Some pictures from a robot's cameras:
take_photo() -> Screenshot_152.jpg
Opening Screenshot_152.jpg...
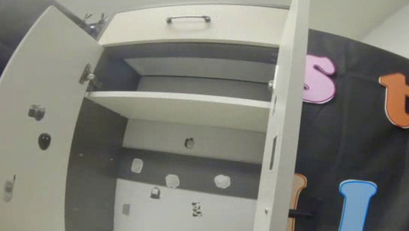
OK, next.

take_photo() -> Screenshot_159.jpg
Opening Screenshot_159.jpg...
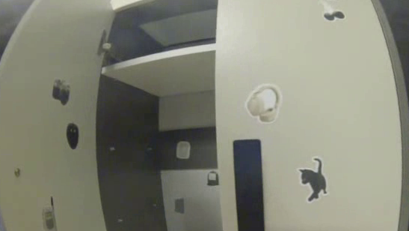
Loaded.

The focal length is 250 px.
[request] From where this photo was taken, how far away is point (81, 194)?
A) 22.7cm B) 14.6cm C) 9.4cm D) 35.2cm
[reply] D)
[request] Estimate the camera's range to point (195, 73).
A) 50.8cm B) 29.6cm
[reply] A)
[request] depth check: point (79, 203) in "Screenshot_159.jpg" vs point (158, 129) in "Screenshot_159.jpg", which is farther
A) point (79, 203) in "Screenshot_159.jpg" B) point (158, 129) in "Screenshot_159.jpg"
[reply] B)
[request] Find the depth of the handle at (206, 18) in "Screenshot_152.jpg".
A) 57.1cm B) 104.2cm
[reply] A)
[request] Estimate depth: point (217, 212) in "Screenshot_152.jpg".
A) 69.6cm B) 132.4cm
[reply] A)
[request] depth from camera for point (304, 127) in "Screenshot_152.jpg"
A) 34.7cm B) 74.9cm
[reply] B)
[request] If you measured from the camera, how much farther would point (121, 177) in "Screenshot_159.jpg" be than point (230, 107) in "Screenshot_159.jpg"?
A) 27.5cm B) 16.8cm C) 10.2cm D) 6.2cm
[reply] B)
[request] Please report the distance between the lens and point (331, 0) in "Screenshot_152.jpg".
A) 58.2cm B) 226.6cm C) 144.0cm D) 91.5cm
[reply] C)
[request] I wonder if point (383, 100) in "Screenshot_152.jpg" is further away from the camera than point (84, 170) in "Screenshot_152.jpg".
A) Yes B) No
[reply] A)
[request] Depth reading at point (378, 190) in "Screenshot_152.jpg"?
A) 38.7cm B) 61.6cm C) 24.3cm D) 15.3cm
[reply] B)
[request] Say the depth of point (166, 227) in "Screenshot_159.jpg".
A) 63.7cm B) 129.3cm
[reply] A)
